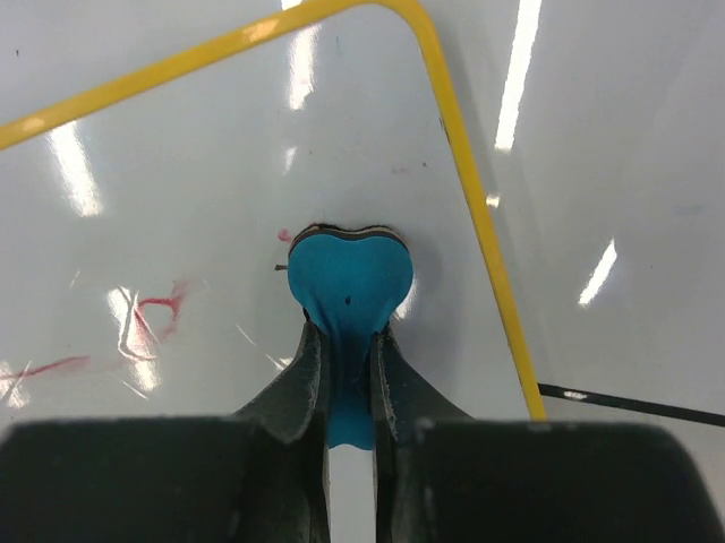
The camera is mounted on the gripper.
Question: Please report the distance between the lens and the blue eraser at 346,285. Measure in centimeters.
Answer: 12.7cm

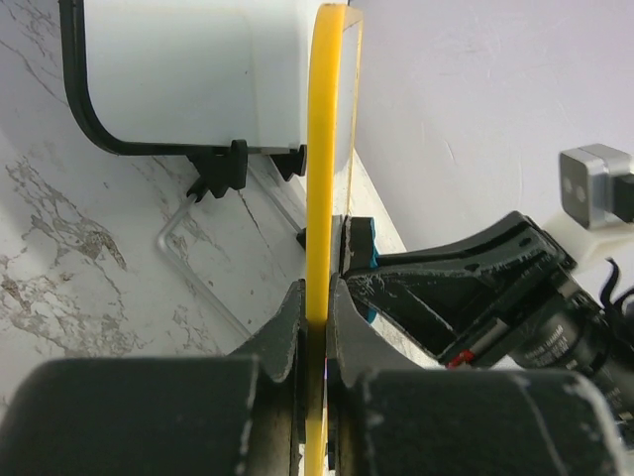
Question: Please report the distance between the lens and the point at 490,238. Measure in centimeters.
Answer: 24.9cm

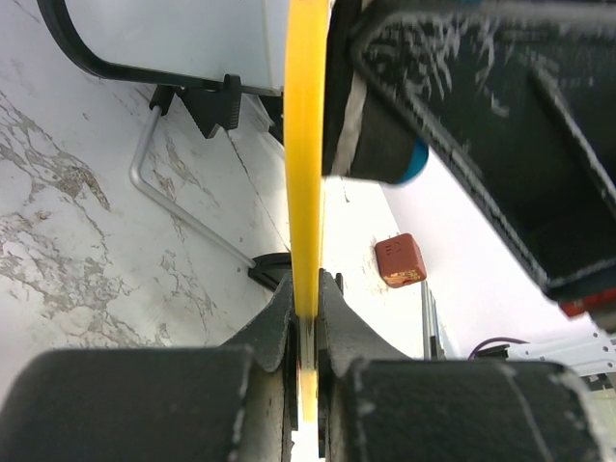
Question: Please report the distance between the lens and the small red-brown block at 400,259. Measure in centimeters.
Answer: 53.6cm

